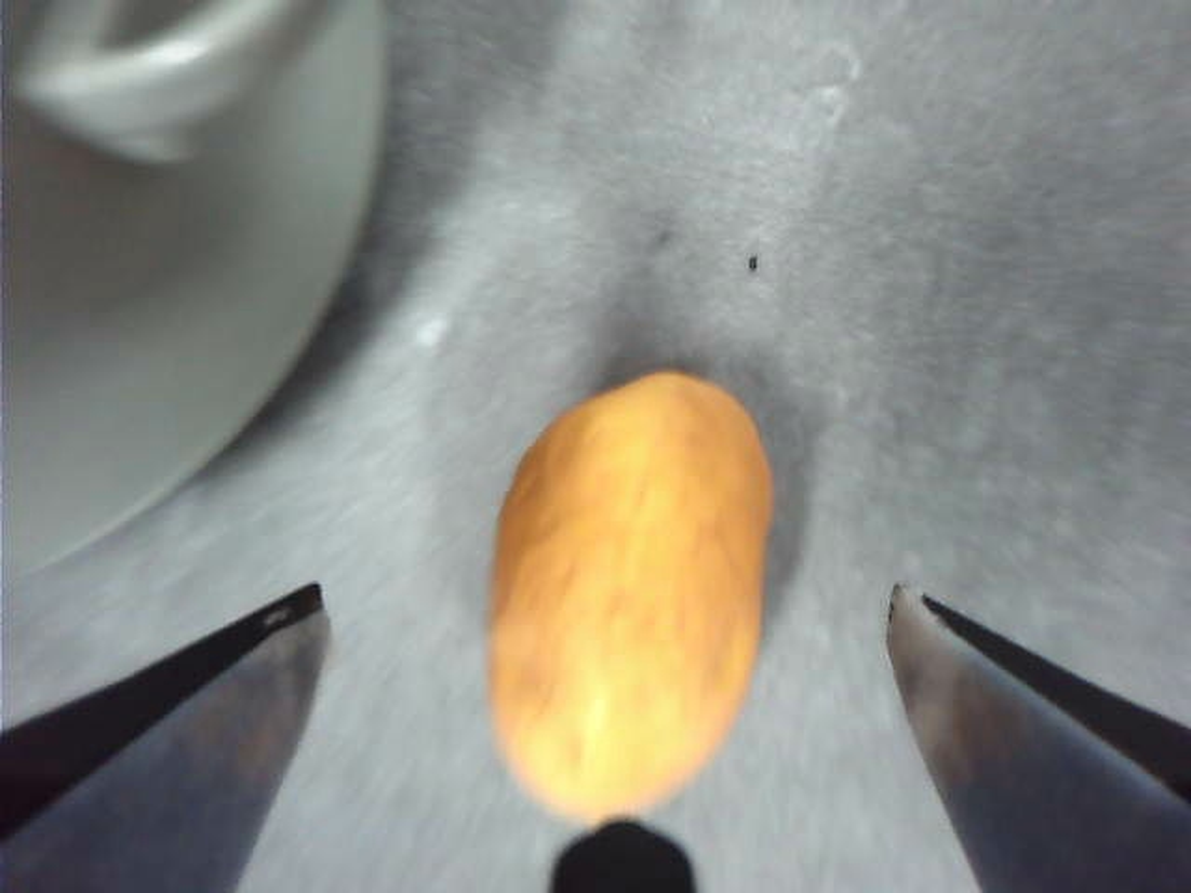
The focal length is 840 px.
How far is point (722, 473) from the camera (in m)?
0.165
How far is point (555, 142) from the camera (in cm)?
22.6
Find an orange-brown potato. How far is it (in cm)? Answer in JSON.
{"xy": [639, 503], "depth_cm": 15.5}
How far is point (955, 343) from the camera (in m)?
0.213
